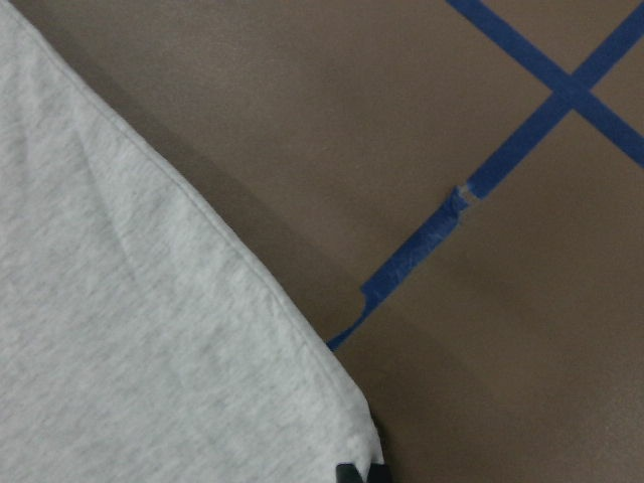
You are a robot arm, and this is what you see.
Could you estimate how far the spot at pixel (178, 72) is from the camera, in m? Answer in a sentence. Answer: The spot at pixel (178, 72) lies at roughly 0.203 meters from the camera.
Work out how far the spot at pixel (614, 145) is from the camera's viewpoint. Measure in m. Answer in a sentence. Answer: The spot at pixel (614, 145) has a depth from the camera of 0.185 meters.
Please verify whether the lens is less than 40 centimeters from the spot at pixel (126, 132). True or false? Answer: true
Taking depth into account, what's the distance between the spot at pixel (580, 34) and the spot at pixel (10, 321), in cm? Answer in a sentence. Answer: As the crow flies, the spot at pixel (580, 34) to the spot at pixel (10, 321) is 26.4 centimeters.
